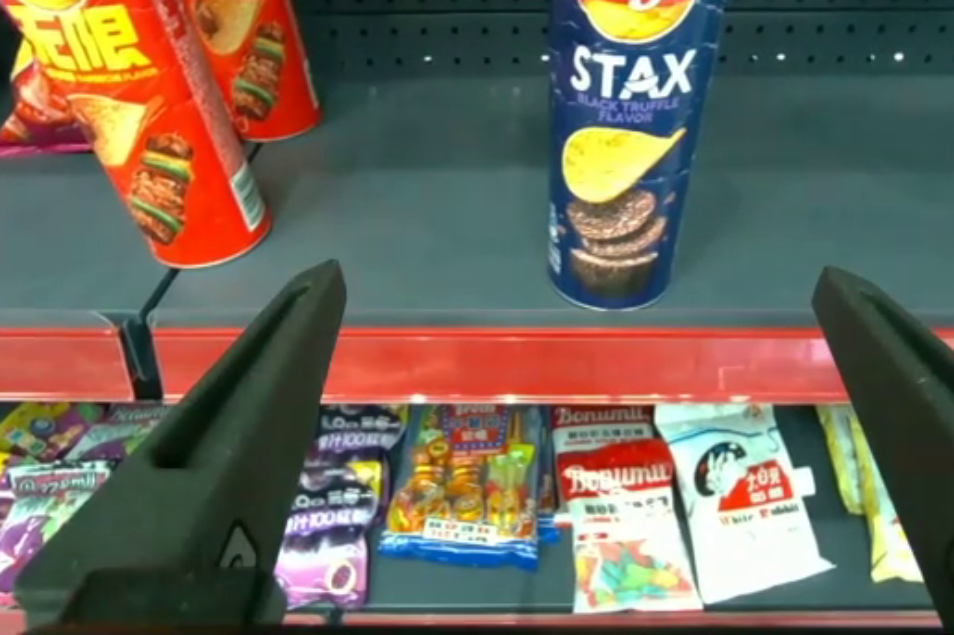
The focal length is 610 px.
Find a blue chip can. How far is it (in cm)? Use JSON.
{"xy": [636, 15], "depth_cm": 20.2}
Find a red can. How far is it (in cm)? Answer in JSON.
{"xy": [100, 17], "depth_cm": 24.9}
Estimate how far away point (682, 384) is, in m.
0.294
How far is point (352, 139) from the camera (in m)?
0.434
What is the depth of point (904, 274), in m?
0.321
